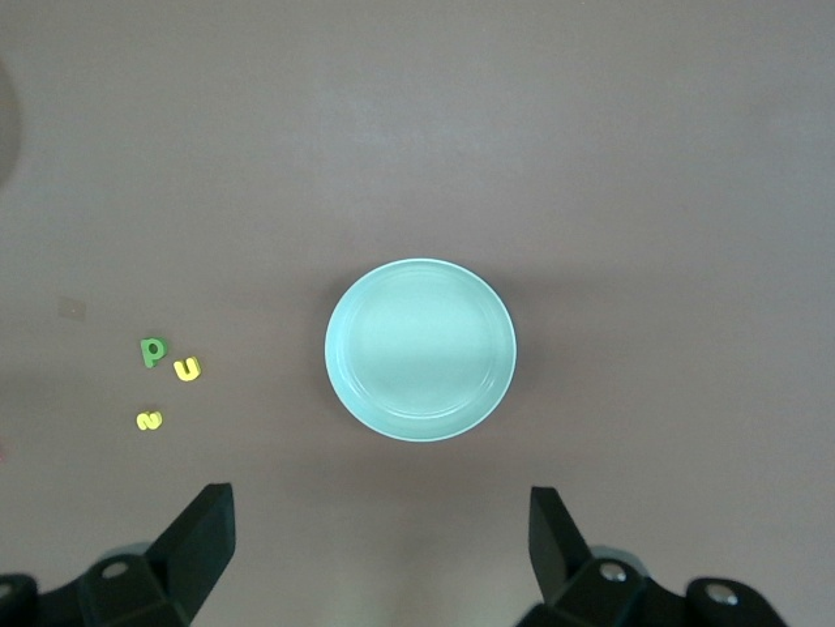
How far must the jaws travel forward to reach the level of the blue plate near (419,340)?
approx. 383 mm
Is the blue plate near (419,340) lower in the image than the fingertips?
no
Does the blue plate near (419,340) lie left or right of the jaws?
right
